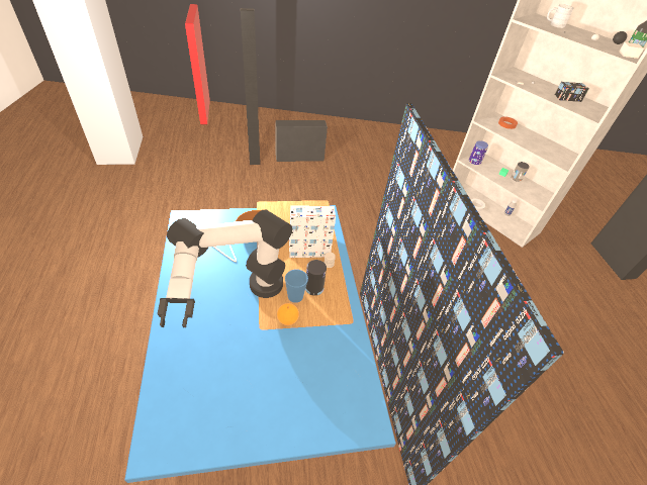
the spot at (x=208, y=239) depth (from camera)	1.20m
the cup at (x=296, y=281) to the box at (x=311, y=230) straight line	0.19m
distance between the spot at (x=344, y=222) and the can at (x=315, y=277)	1.39m
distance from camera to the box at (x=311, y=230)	1.41m
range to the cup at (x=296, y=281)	1.37m
